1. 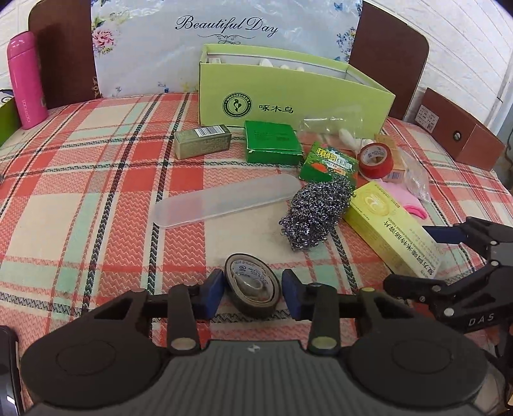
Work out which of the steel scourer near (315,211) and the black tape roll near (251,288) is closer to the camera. The black tape roll.
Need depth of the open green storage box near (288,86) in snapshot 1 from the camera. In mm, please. About 257 mm.
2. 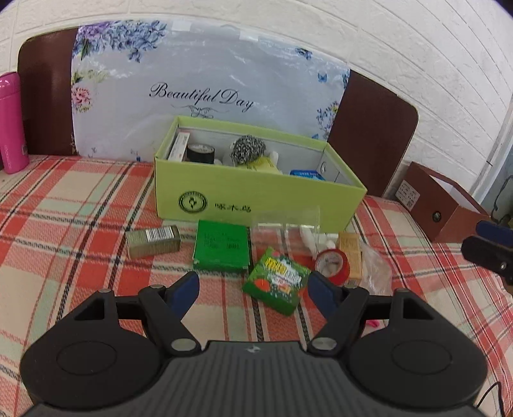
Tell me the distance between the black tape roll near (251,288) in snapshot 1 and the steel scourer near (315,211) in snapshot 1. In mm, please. About 77 mm.
